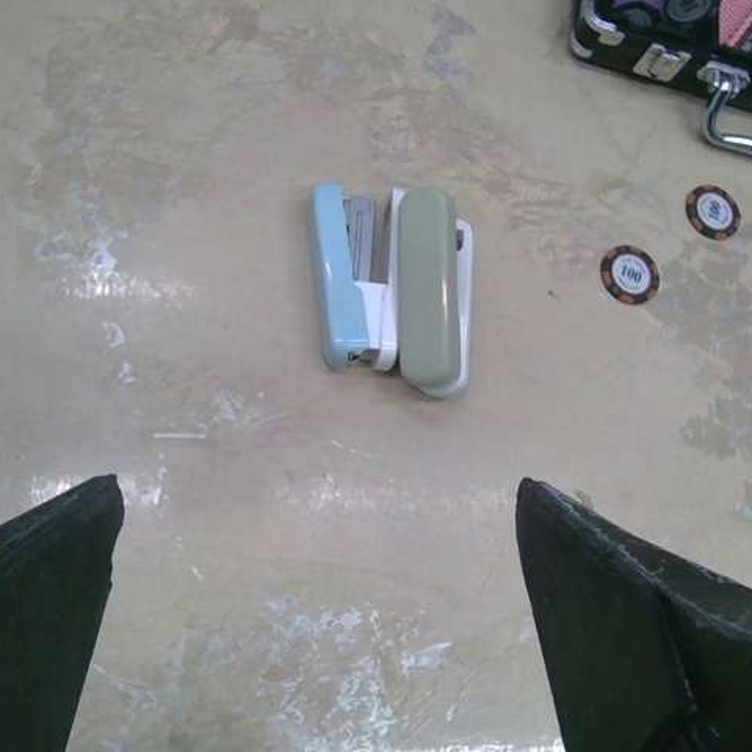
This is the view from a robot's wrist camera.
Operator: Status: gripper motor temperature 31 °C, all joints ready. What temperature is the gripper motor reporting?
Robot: 31 °C
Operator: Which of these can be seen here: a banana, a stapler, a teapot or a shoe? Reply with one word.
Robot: Stapler
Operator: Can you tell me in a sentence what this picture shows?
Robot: Two staplers, one light blue and one sage green, lie side by side on a worn beige surface, with two poker chips and part of a black case to the right and dark gripper jaws in the foreground.
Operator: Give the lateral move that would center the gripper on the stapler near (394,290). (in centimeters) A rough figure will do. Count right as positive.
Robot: 3
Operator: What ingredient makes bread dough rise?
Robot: Yeast
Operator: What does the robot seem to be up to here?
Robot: It seems to be getting ready to pick up one of the staplers.
